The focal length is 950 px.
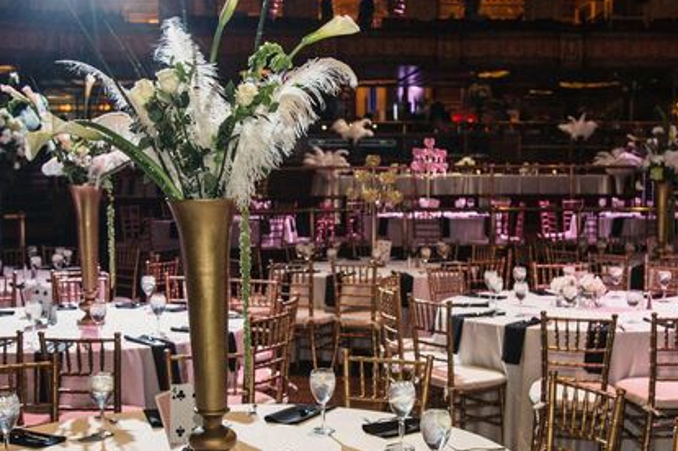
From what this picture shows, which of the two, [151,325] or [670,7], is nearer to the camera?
[151,325]

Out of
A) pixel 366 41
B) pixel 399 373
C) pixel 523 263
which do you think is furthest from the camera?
pixel 366 41

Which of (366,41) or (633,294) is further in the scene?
(366,41)

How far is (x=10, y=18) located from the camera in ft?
52.3

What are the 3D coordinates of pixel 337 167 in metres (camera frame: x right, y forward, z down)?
(-0.02, 12.40, -0.75)

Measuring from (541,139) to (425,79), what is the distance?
2822 mm

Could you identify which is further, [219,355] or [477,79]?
[477,79]

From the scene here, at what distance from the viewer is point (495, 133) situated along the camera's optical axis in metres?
17.0

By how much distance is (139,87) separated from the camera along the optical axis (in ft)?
8.16

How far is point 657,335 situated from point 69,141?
3.46 meters

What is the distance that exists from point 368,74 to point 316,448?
16.7 m

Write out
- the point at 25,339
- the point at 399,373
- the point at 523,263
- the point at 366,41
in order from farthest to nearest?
the point at 366,41 → the point at 523,263 → the point at 25,339 → the point at 399,373

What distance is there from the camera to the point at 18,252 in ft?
32.2

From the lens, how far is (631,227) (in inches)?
496

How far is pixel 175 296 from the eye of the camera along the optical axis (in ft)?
23.7

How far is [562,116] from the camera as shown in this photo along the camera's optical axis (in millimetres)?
19938

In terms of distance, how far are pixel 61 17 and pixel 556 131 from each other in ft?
31.2

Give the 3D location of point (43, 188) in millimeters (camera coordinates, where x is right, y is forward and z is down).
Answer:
(-4869, 15591, -600)

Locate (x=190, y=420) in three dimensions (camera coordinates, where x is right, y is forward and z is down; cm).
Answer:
(-45, 285, 59)

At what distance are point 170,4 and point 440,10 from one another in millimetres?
6147

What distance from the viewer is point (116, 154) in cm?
401

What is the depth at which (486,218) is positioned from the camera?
12.6 meters

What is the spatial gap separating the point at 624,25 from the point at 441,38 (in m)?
3.73
